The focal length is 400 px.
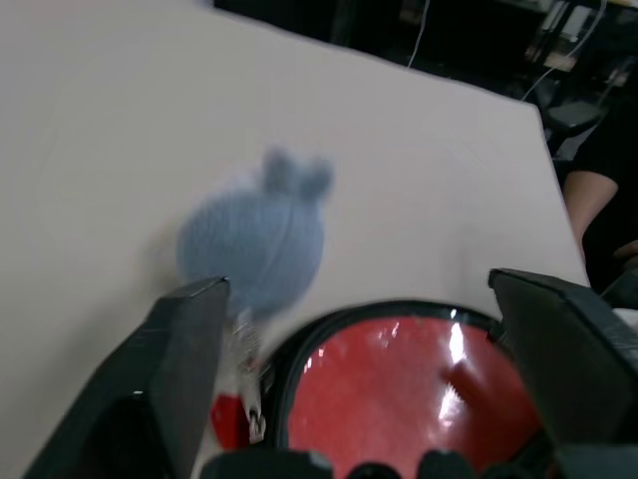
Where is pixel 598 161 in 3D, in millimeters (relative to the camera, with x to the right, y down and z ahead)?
(602, -173, 839)

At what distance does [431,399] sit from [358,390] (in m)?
0.040

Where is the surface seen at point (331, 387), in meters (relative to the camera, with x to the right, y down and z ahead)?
(0.006, 0.074, 0.199)

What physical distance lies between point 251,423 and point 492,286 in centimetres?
12.2

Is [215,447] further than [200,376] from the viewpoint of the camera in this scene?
Yes

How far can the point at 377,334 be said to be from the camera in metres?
0.222

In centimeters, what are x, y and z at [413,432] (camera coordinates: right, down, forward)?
(4.6, 9.5, 19.4)

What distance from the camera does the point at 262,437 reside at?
0.559 ft

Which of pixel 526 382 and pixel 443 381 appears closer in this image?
pixel 526 382

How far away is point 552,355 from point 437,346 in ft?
0.502

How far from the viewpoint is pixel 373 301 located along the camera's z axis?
0.798ft

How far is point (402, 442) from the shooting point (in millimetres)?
190

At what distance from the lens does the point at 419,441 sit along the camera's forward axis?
191 mm

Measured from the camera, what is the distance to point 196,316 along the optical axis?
0.081 m

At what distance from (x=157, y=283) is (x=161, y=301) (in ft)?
0.444

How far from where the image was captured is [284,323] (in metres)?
0.216

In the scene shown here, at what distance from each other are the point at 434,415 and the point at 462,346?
0.044m

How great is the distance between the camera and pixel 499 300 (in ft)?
0.334

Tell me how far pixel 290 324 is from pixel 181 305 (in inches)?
5.70

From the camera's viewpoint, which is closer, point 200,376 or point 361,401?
point 200,376

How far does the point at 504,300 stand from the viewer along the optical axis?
0.321 ft
